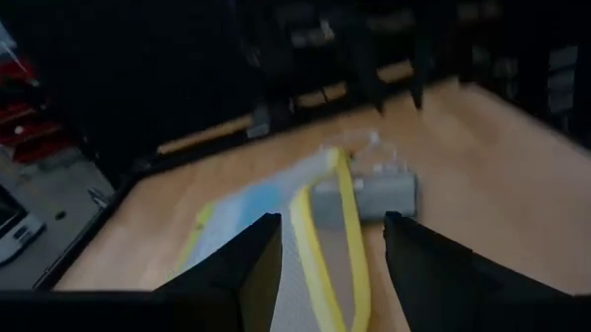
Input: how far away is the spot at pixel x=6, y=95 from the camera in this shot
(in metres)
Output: about 2.050 metres
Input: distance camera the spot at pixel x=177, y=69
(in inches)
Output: about 50.7 inches
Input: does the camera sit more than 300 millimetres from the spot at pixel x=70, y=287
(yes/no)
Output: yes
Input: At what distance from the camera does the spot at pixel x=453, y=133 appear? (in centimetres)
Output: about 46.0 centimetres
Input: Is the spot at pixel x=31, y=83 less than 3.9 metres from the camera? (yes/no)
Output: yes
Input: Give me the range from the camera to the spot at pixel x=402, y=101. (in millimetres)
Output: about 613 millimetres
